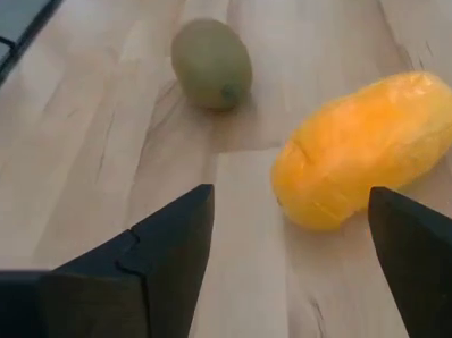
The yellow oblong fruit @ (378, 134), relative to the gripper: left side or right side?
right
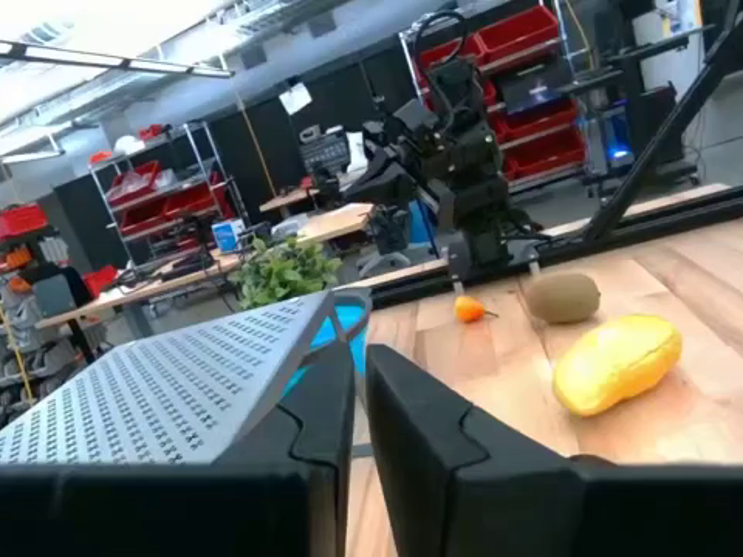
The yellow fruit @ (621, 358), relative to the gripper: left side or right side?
right
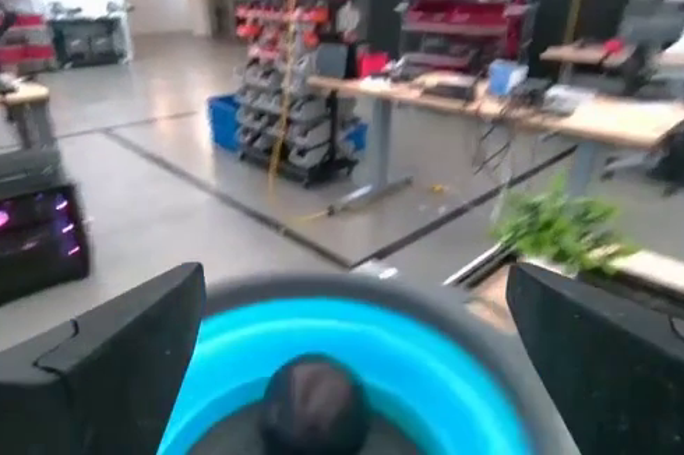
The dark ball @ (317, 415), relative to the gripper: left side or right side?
left
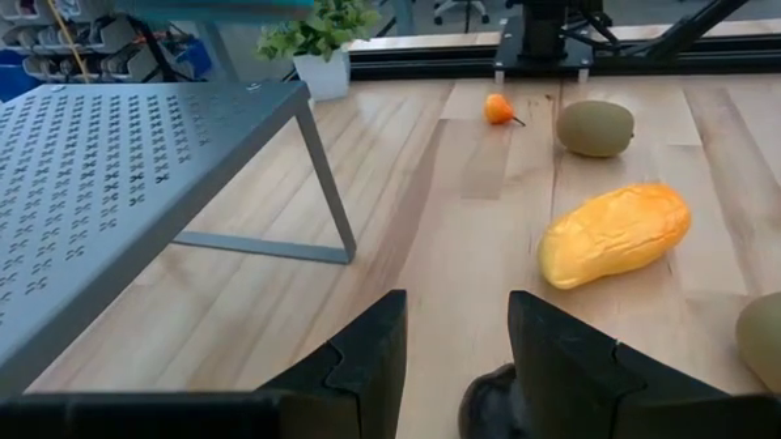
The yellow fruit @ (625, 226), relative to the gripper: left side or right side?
right
